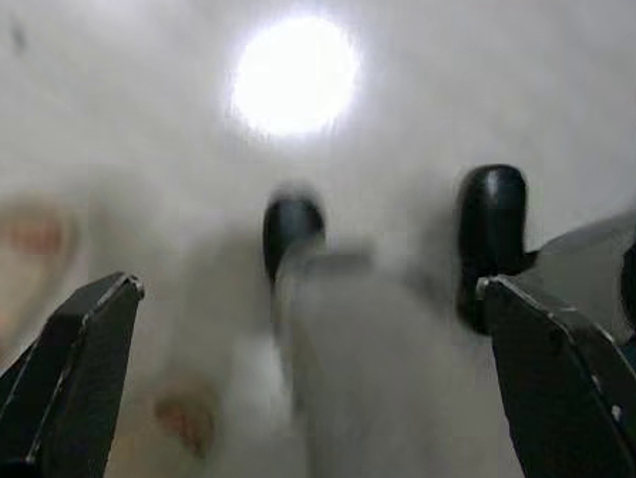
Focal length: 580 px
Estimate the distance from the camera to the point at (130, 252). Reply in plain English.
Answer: The estimated depth of the point at (130, 252) from the camera is 573 mm.
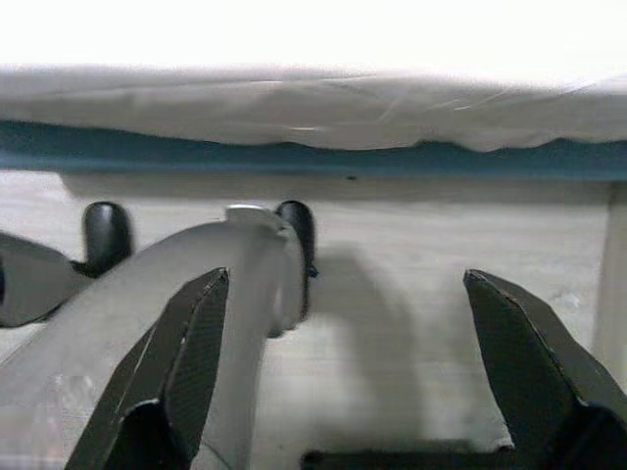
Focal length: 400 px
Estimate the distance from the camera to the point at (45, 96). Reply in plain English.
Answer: The estimated depth of the point at (45, 96) from the camera is 280 mm.
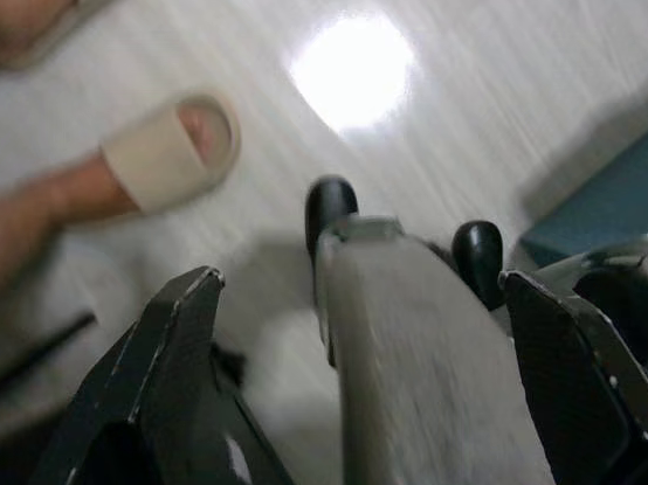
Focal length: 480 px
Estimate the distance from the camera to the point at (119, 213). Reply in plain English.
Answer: The estimated depth of the point at (119, 213) from the camera is 520 mm.
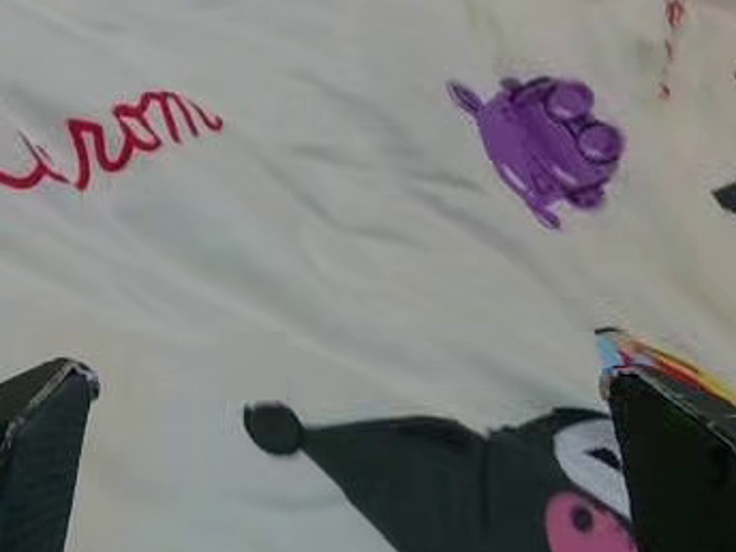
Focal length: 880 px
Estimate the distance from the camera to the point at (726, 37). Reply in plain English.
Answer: The estimated depth of the point at (726, 37) from the camera is 732 mm.
